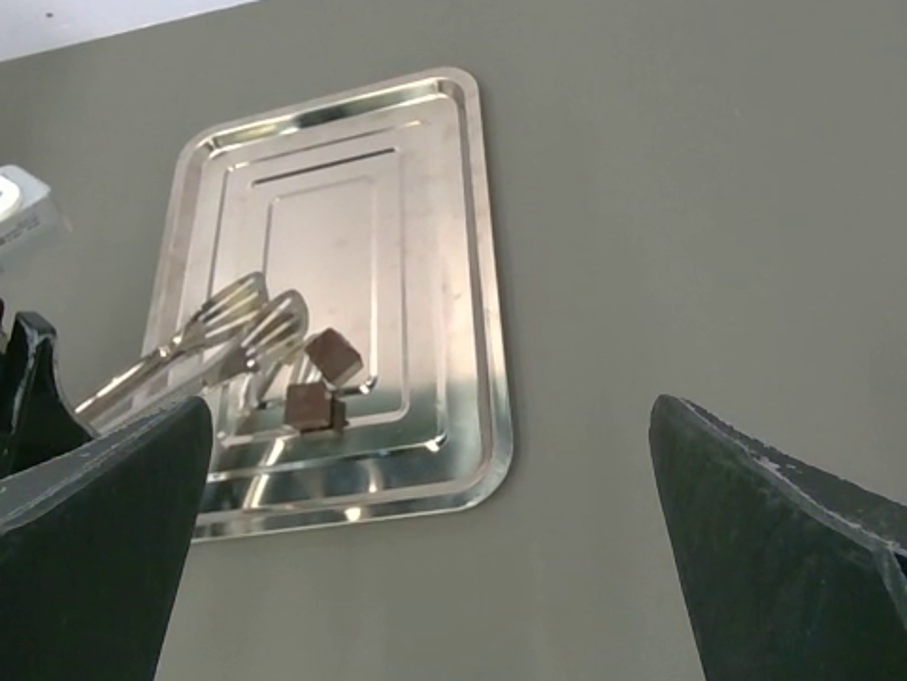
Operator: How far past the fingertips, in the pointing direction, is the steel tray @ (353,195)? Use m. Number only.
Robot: 0.341
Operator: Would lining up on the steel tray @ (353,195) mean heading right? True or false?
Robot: false
